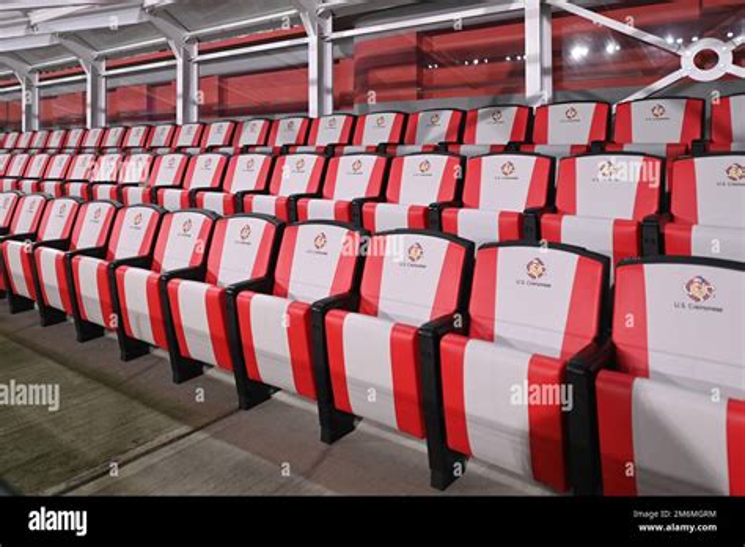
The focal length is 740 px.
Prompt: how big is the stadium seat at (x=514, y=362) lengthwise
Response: 0.9 m

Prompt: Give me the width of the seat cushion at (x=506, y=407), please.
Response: 0.4 m

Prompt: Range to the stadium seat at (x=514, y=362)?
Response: 2.3 m

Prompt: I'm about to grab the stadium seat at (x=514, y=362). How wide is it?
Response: 0.5 m

